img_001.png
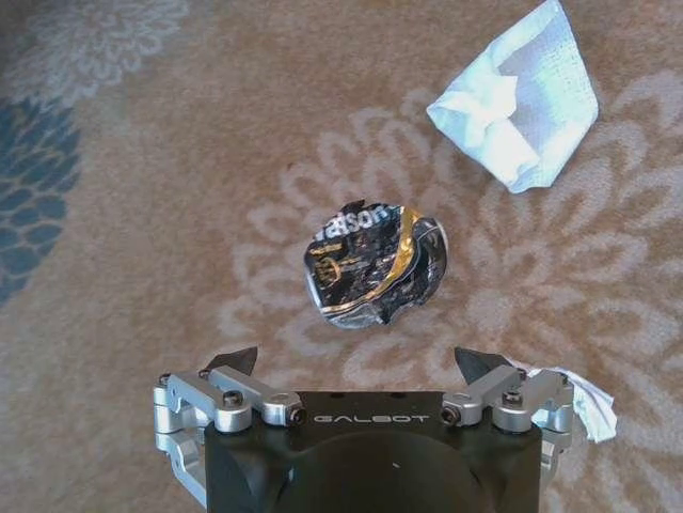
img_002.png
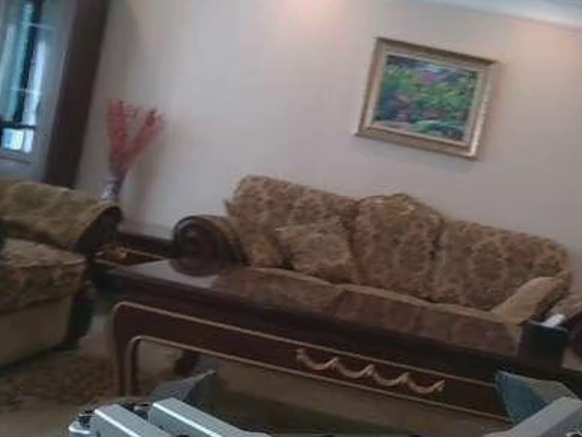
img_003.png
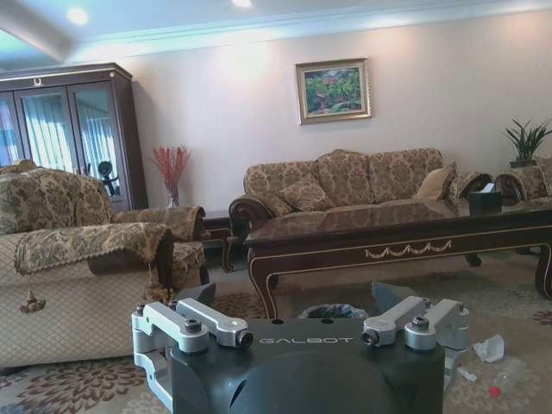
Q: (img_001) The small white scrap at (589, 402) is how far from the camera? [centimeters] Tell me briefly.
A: About 24.5 centimeters from the camera.
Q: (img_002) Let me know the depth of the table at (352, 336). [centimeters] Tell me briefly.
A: Somewhere near 177.8 centimeters.
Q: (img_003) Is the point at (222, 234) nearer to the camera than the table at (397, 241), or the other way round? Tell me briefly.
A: It's the table at (397, 241).
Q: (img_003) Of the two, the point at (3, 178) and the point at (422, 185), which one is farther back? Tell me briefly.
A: The point at (422, 185), it's more distant.
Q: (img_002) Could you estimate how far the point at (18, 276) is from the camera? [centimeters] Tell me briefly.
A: Close to 200.3 centimeters.
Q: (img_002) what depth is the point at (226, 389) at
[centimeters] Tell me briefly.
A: 247.3 centimeters from the camera.
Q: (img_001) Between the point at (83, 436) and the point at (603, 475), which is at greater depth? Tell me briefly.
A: Looks like the point at (83, 436).
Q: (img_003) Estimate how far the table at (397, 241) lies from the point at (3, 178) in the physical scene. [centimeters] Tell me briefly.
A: The distance is about 193.6 centimeters.
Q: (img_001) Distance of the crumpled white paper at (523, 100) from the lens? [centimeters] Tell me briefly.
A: About 31.9 centimeters from the camera.
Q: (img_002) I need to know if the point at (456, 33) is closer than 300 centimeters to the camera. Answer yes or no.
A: No.
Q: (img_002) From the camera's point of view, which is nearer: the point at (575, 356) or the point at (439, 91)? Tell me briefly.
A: The point at (575, 356) is closer.
